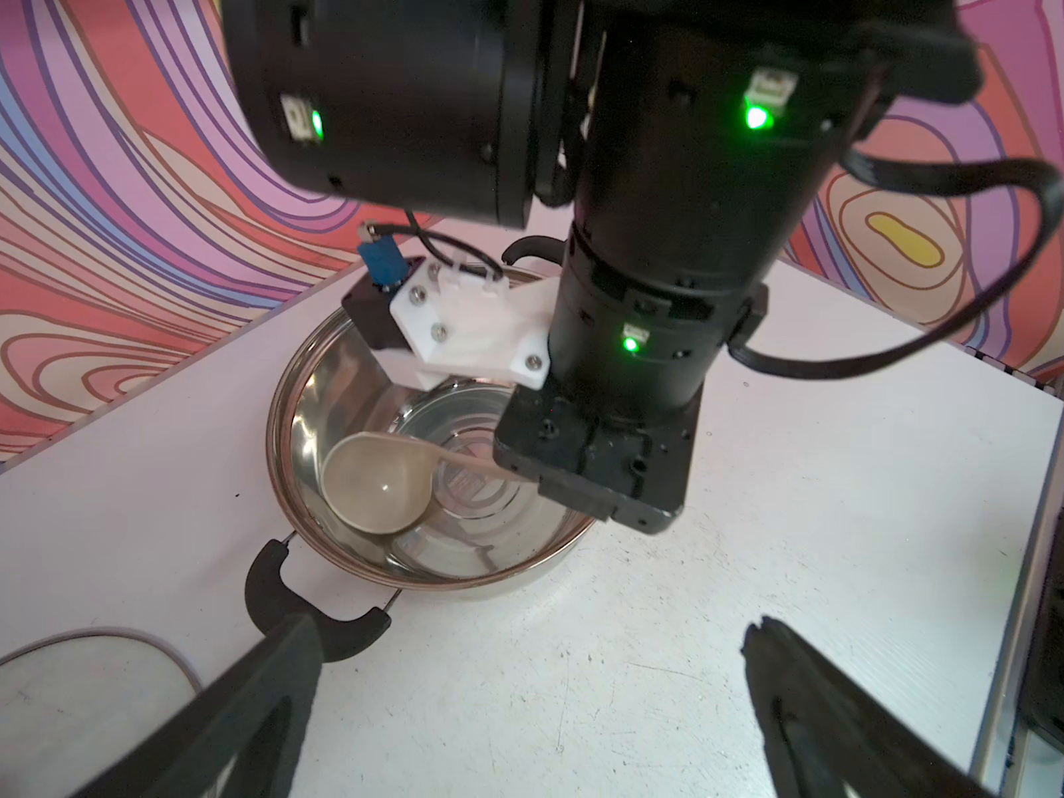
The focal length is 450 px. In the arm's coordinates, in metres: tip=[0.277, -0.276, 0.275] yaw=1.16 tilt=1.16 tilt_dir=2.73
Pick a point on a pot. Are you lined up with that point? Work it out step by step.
Pot: pixel (493, 533)
Where the gripper would land if lowered vertically: (533, 738)
Offset right in the picture ≈ -0.033 m
Offset up in the picture ≈ 0.132 m
Picture right, in the arm's axes = (cos(yaw), sin(yaw)) = (cos(1.16), sin(1.16)) = (0.399, 0.917)
Picture up, in the arm's axes = (-sin(yaw), cos(yaw)) = (-0.917, 0.399)
Move = offset right × picture right + offset up × picture up = -0.033 × (0.399, 0.917) + 0.132 × (-0.917, 0.399) = (-0.134, 0.022) m
New position = tip + move = (0.277, -0.276) + (-0.134, 0.022) = (0.143, -0.254) m
Distance to move = √((-0.134)² + 0.022²) = 0.136 m
Lined up (within 0.02 m)? 0.136 ≥ 0.02, so no
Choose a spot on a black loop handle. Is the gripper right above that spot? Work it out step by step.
Black loop handle: pixel (347, 638)
Where the gripper would land if lowered vertically: (533, 738)
Offset right in the picture ≈ -0.096 m
Offset up in the picture ≈ 0.032 m
Picture right, in the arm's axes = (cos(yaw), sin(yaw)) = (cos(1.16), sin(1.16)) = (0.399, 0.917)
Picture up, in the arm's axes = (-sin(yaw), cos(yaw)) = (-0.917, 0.399)
Move = offset right × picture right + offset up × picture up = -0.096 × (0.399, 0.917) + 0.032 × (-0.917, 0.399) = (-0.068, -0.075) m
New position = tip + move = (0.277, -0.276) + (-0.068, -0.075) = (0.209, -0.351) m
Distance to move = √((-0.068)² + (-0.075)²) = 0.101 m
Lined up (within 0.02 m)? 0.101 ≥ 0.02, so no
